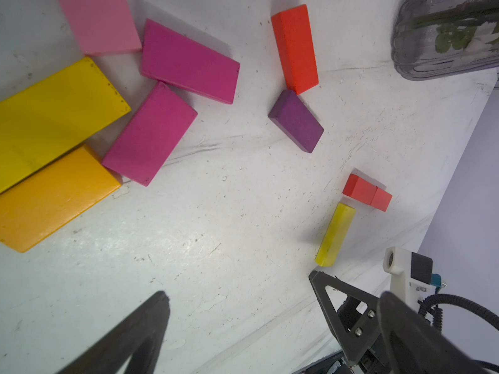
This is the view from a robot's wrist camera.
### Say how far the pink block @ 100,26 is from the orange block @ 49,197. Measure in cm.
approx 9.1 centimeters

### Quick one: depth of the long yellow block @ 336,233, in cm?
Somewhere near 29.7 centimeters.

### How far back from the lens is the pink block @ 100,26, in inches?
Roughly 4.3 inches.

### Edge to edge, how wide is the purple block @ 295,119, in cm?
The purple block @ 295,119: about 3.3 centimeters.

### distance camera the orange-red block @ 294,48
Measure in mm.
The camera is 175 millimeters from the orange-red block @ 294,48.

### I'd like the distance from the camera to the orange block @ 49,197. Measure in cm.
Around 11.6 centimeters.

